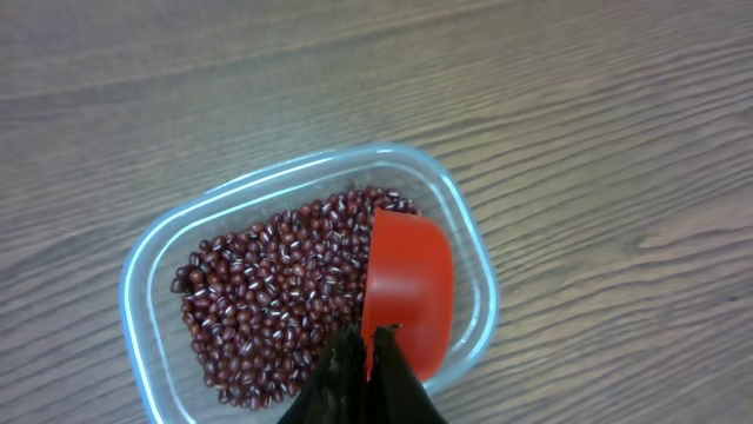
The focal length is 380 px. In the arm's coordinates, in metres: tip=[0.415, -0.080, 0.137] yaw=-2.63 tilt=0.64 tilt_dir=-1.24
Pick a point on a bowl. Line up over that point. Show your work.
Bowl: at (388, 165)
Spot straight below the gripper: (346, 316)
Offset right in the picture ≈ 0.017 m
Offset up in the picture ≈ 0.074 m
Picture right, in the arm's axes = (cos(yaw), sin(yaw)) = (cos(-2.63), sin(-2.63)) = (-0.872, -0.490)
Picture up, in the arm's axes = (-sin(yaw), cos(yaw)) = (0.490, -0.872)
Move = offset right × picture right + offset up × picture up = 0.017 × (-0.872, -0.490) + 0.074 × (0.490, -0.872) = (0.021, -0.073) m
Goal = tip + move = (0.415, -0.080) + (0.021, -0.073) = (0.436, -0.153) m
Length of the move = √(0.021² + (-0.073)²) = 0.076 m
Already lined up (within 0.02 m)? 0.076 ≥ 0.02, so no
